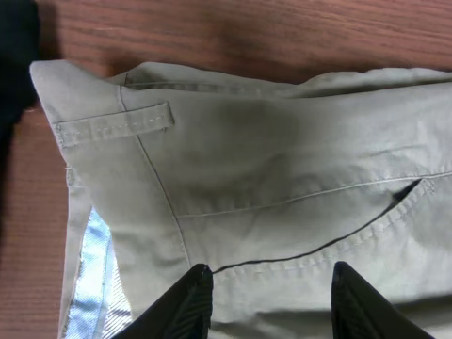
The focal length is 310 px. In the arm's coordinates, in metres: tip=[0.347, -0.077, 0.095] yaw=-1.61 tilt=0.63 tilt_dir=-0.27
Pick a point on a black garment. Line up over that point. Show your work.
Black garment: at (0, 22)
Going straight down, the gripper lands at: (239, 251)
Offset right in the image ≈ -0.131 m
Offset up in the image ≈ 0.120 m
Image right, in the arm's axes = (cos(yaw), sin(yaw)) = (cos(-1.61), sin(-1.61)) = (-0.039, -0.999)
Image up, in the arm's axes = (-sin(yaw), cos(yaw)) = (0.999, -0.039)
Move = offset right × image right + offset up × image up = -0.131 × (-0.039, -0.999) + 0.120 × (0.999, -0.039) = (0.125, 0.126) m
New position = tip + move = (0.347, -0.077) + (0.125, 0.126) = (0.472, 0.049) m
Length of the move = √(0.125² + 0.126²) = 0.177 m
Lined up to begin with (within 0.02 m)? 0.177 ≥ 0.02, so no
